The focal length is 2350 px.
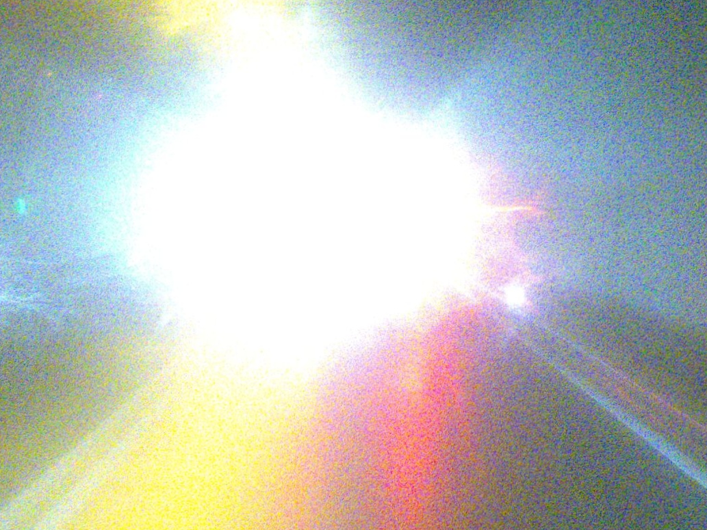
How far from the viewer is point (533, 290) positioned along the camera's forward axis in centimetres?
2679

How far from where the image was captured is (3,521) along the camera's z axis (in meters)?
10.7

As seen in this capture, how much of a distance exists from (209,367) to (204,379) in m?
1.64

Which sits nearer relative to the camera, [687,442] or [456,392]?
[687,442]

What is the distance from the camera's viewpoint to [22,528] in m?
10.6

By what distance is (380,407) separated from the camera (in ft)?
87.9

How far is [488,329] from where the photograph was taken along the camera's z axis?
26919 millimetres

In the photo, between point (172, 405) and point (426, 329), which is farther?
point (426, 329)

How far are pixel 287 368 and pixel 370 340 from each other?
1003 millimetres

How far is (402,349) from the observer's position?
87.6ft

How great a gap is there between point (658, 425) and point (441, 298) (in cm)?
1130

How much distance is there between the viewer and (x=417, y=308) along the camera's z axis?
87.8 feet

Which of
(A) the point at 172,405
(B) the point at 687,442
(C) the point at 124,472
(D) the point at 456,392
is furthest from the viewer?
(D) the point at 456,392

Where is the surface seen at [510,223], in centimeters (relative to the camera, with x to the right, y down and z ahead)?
(179, -46, 2674)

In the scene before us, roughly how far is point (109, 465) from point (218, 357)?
894 centimetres

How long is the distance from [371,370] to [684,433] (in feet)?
39.8

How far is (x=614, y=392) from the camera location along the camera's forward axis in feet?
58.9

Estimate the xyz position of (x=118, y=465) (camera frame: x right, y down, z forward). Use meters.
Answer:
(-1.32, 1.12, 13.21)

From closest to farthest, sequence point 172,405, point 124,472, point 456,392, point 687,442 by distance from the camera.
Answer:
point 124,472, point 687,442, point 172,405, point 456,392

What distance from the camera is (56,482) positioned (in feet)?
40.5

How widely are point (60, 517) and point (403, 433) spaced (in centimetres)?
1566

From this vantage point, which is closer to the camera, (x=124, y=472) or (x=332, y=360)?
(x=124, y=472)

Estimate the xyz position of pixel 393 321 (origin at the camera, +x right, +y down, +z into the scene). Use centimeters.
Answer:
(46, 64, 2675)
